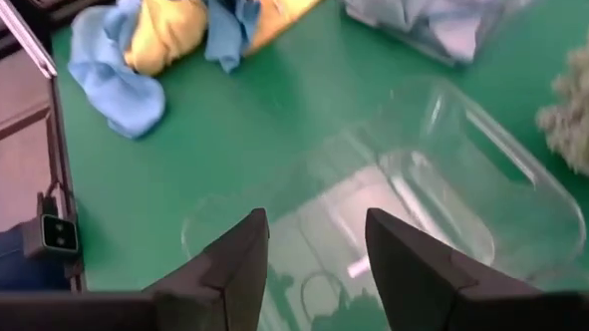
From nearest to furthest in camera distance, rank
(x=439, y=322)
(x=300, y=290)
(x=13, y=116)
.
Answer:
(x=439, y=322)
(x=300, y=290)
(x=13, y=116)

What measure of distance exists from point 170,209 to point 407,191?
0.911 feet

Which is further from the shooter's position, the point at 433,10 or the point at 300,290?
the point at 433,10

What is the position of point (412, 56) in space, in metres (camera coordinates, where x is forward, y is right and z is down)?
(0.416, 0.150, -0.139)

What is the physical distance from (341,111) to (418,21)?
0.143 meters

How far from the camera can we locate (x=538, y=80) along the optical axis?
1.203ft

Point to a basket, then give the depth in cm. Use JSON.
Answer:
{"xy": [470, 191], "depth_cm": 33.0}

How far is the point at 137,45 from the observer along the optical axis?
433 millimetres

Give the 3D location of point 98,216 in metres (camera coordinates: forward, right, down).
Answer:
(0.416, -0.256, 0.067)

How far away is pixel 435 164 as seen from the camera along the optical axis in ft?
1.148

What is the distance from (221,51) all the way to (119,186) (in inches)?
9.18

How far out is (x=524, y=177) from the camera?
0.325m

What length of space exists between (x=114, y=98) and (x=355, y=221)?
36.7 centimetres

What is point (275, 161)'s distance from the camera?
1.291ft

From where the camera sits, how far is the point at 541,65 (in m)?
0.373

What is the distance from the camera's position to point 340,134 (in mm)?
390

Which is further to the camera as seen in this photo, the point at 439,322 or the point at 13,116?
the point at 13,116

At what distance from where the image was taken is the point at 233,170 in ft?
1.313
